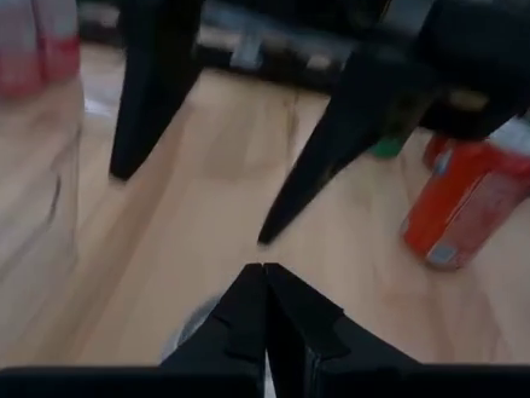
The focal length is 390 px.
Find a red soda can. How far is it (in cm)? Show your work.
Pixel: (481, 183)
Edge pixels: (440, 154), (507, 217)
Span in pixels = sqrt((507 - 440)^2 + (217 - 154)^2) = 92 px
Actual span: about 6.9 cm
Distance from the camera = focal length * actual span / span in pixels = 390 * 6.9 / 92 = 29.2 cm
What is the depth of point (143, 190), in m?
0.37
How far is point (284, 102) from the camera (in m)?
0.56
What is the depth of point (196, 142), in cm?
45.0
